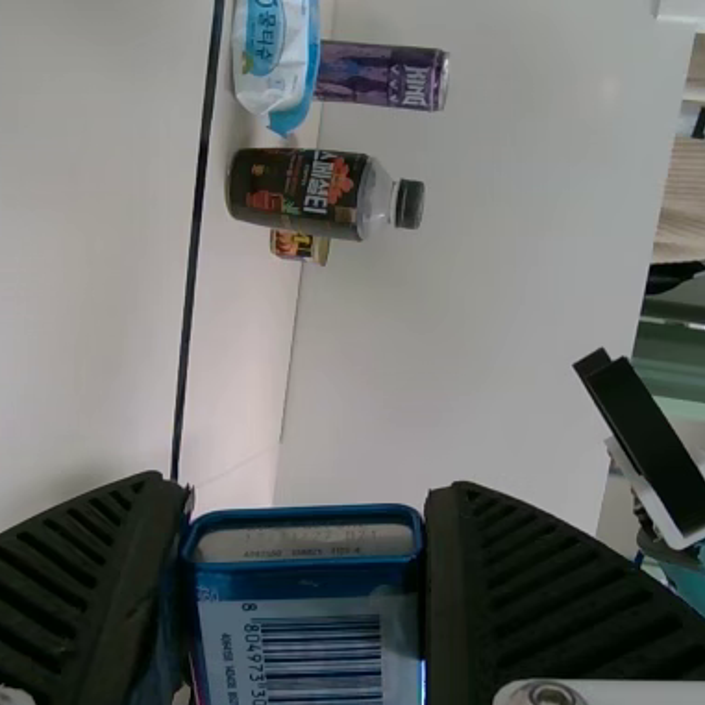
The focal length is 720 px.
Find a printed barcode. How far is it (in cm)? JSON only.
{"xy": [322, 665], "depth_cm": 11.2}
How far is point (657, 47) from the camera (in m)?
0.741
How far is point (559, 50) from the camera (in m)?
0.757
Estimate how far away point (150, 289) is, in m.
0.510
